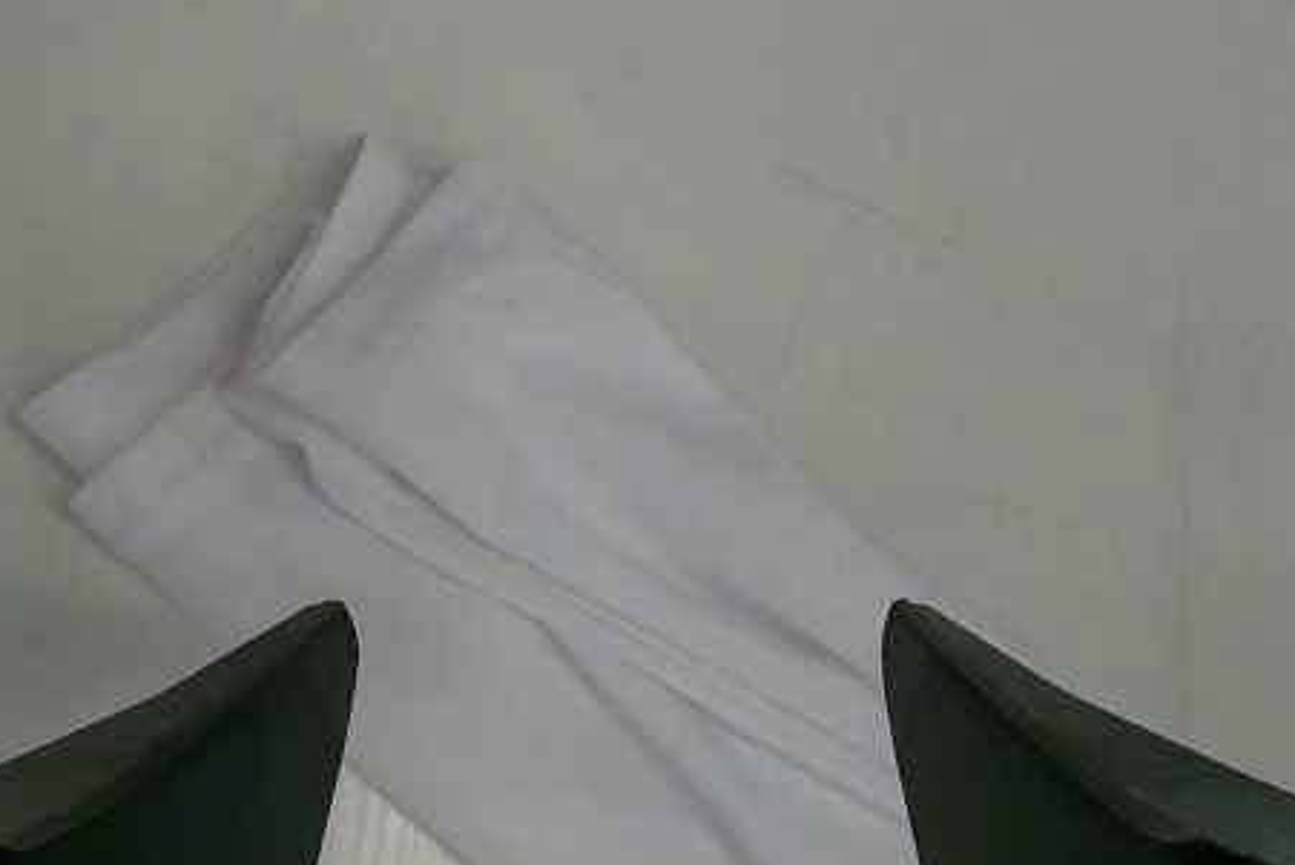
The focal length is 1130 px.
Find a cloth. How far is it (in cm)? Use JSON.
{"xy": [412, 412], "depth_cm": 27.1}
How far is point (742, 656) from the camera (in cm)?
30.3
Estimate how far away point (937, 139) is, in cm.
37.5
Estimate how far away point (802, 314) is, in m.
0.334
